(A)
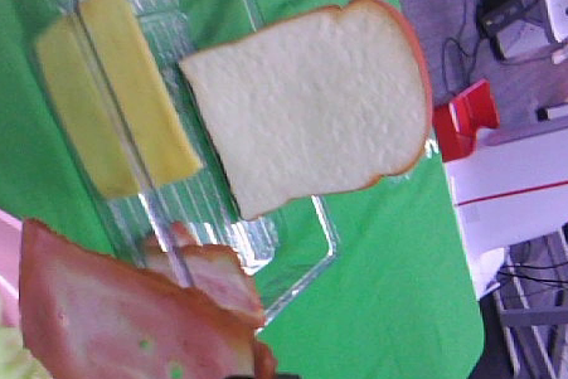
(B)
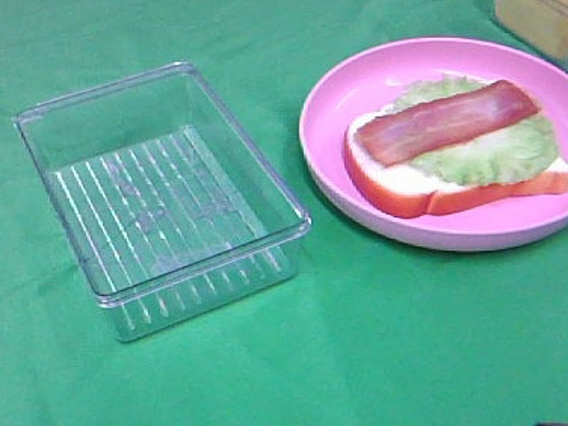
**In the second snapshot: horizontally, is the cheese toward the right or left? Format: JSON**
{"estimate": "right"}

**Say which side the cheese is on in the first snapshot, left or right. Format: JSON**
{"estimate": "left"}

